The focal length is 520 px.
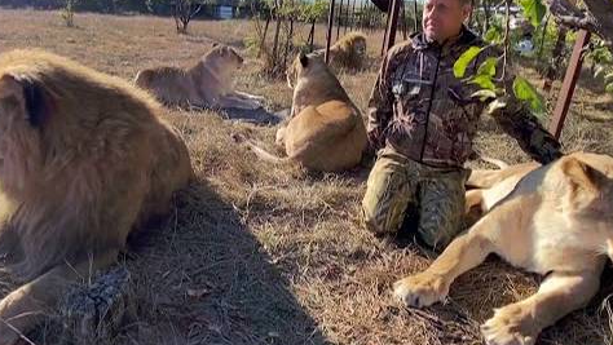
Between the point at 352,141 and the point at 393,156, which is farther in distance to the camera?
the point at 352,141

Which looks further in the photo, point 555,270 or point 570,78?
point 570,78

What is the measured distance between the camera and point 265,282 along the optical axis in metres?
3.06

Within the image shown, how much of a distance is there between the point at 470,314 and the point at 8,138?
103 inches

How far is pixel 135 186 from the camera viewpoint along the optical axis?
303cm

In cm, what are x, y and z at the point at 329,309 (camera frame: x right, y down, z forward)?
(12, 75, 286)

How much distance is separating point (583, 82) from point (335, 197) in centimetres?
1021

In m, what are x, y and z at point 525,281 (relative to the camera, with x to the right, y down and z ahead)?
(1.29, 0.64, 3.10)

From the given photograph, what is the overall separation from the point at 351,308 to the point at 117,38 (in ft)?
58.4

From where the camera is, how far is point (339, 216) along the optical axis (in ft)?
13.1

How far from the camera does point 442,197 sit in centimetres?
359

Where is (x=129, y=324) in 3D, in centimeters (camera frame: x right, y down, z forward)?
(-85, 73, 249)

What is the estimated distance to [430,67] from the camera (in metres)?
3.62

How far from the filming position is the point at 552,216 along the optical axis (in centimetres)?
286

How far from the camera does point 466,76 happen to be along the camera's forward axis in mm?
3551

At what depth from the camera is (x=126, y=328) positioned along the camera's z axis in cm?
247

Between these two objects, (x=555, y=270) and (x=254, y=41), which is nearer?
(x=555, y=270)

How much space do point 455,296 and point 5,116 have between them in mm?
2608

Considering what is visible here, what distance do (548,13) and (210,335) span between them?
108 inches

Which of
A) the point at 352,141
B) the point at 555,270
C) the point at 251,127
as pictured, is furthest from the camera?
the point at 251,127

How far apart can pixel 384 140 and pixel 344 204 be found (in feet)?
2.04

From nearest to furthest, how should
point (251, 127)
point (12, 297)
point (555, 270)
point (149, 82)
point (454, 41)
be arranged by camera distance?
point (12, 297)
point (555, 270)
point (454, 41)
point (251, 127)
point (149, 82)

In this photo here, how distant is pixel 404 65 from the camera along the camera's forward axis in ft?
12.5
